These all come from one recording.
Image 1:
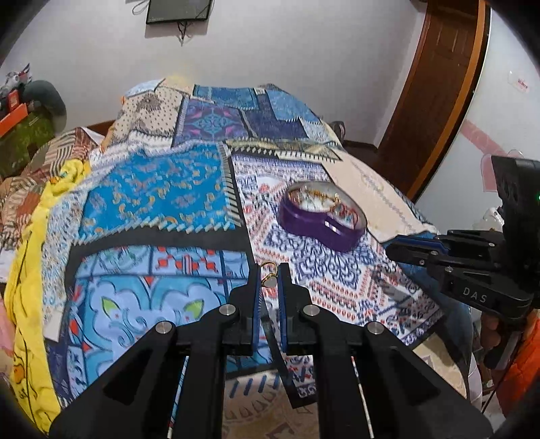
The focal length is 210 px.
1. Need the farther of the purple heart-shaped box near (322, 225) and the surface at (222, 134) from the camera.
the surface at (222, 134)
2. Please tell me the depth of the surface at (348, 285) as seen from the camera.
about 19.0 cm
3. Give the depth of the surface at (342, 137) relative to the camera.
about 157.5 cm
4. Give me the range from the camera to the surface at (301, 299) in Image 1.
about 9.0 cm
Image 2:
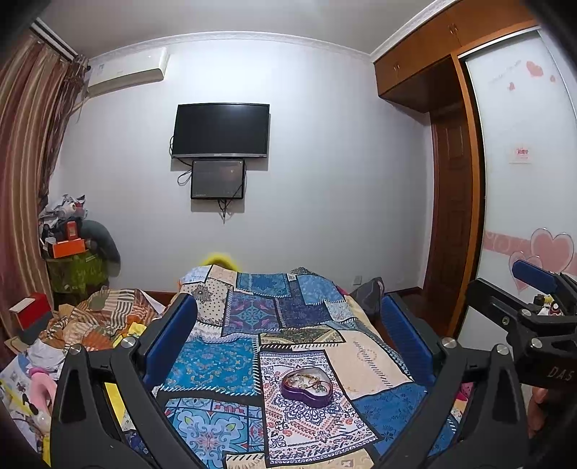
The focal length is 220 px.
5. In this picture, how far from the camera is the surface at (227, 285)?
about 93.3 cm
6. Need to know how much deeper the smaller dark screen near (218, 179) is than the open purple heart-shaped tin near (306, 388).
about 117.0 cm
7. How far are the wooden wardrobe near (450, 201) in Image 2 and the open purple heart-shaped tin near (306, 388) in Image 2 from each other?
about 213.3 cm
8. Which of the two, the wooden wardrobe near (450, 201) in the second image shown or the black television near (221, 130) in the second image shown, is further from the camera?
the wooden wardrobe
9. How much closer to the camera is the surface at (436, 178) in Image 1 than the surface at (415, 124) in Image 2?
95.2 cm
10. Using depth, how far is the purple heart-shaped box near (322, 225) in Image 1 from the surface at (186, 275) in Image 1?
about 14.3 cm
